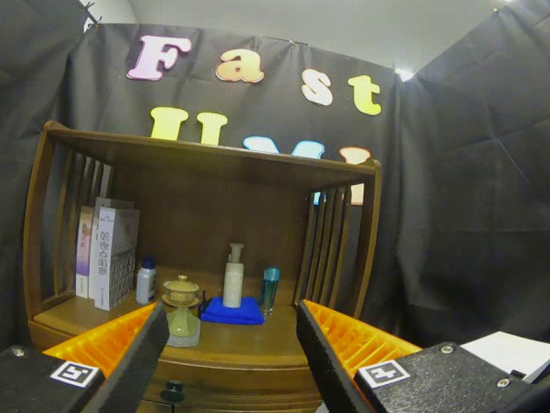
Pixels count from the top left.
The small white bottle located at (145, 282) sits 56.0 centimetres from the camera.
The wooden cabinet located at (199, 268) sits 71.1 centimetres from the camera.
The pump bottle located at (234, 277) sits 64.6 centimetres from the camera.
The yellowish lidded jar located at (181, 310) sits 47.0 centimetres from the camera.
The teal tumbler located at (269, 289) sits 65.1 centimetres from the camera.
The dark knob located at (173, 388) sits 34.4 centimetres from the camera.
